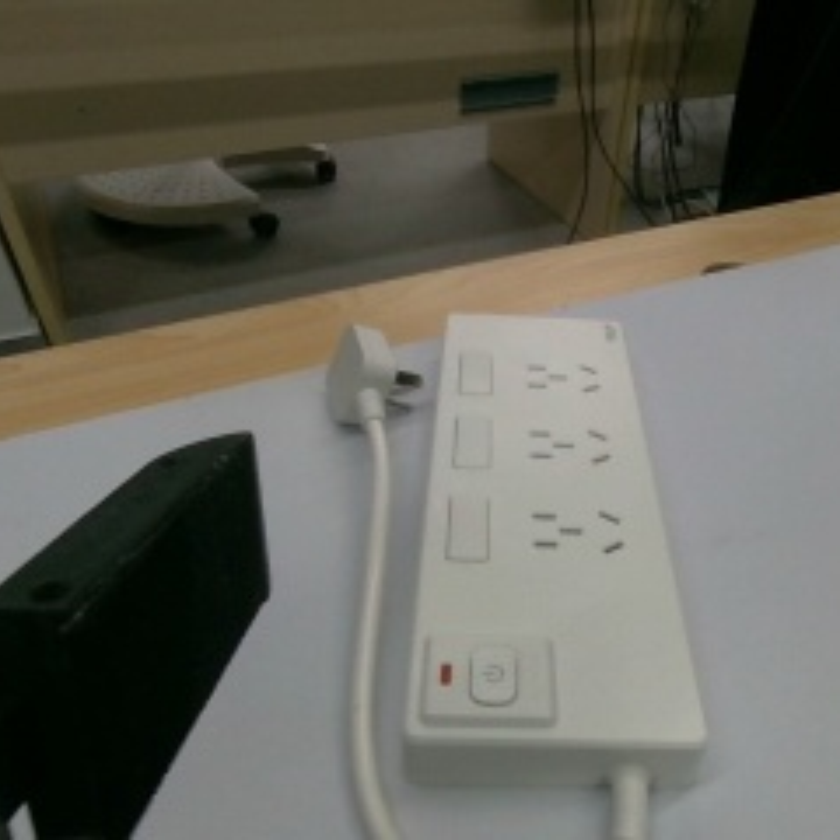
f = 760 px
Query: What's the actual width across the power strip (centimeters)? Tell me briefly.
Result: About 8.3 cm across.
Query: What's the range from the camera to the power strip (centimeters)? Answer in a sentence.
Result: It's roughly 21.6 cm from the lens.
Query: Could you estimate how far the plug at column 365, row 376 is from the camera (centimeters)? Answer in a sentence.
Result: Its depth is about 31.9 cm.
